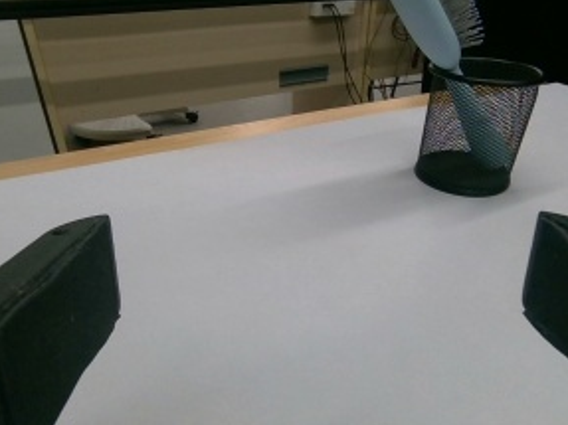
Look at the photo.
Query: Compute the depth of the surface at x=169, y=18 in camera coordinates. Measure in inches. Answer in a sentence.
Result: The camera sees the surface at x=169, y=18 at a depth of 52.3 in.
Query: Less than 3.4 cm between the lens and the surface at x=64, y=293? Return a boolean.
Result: False
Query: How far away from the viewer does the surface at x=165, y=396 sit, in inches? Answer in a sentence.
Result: From where the picture was taken, the surface at x=165, y=396 is about 7.9 in away.
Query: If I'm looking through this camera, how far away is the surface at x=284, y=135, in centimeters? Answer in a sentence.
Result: Along the camera's viewing axis, the surface at x=284, y=135 is 48.2 cm out.
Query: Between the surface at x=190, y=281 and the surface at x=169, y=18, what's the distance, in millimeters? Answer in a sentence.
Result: The direct distance between the surface at x=190, y=281 and the surface at x=169, y=18 works out to 1279 mm.
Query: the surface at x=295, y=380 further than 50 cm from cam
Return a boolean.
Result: False
